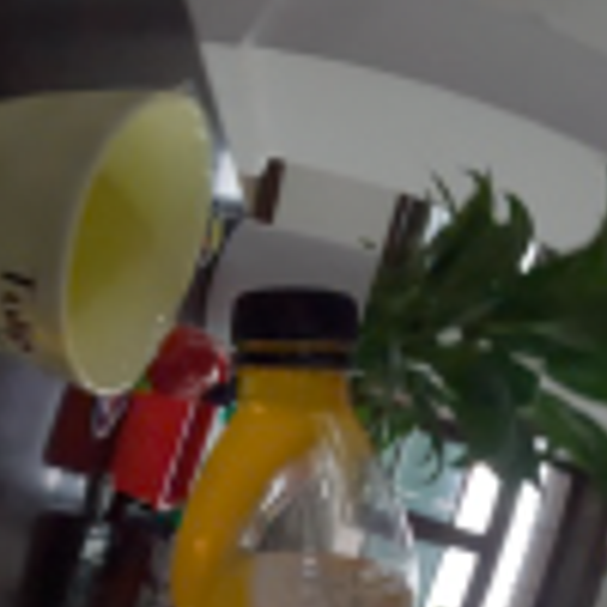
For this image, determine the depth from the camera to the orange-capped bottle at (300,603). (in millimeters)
82 millimeters
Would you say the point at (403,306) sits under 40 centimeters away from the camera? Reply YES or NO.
NO
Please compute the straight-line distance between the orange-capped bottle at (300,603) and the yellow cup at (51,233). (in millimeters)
98 millimeters
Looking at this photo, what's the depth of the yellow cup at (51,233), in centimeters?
11.6 centimeters
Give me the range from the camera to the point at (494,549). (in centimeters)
333.6 centimeters
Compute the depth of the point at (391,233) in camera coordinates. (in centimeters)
349.9 centimeters
